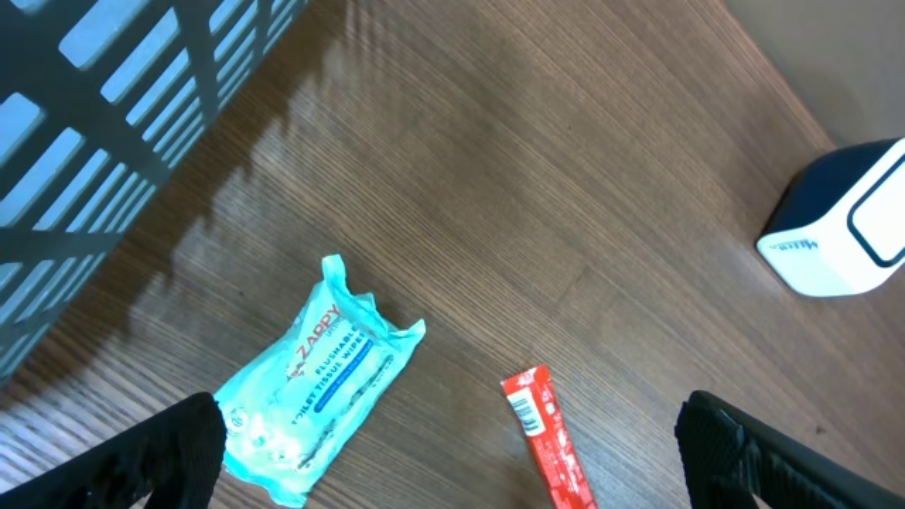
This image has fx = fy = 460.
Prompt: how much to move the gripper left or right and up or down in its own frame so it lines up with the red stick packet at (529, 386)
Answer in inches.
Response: The gripper should go 2.1 in right and 6.1 in down.

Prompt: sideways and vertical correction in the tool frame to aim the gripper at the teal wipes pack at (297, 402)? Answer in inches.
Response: Aligning the claw with the teal wipes pack at (297, 402) in gripper coordinates takes 3.3 in left and 4.2 in down.

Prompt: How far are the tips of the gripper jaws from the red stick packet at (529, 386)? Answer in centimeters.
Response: It measures 24.5 cm.

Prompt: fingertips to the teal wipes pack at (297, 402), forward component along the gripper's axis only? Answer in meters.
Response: About 0.115 m, forward only.

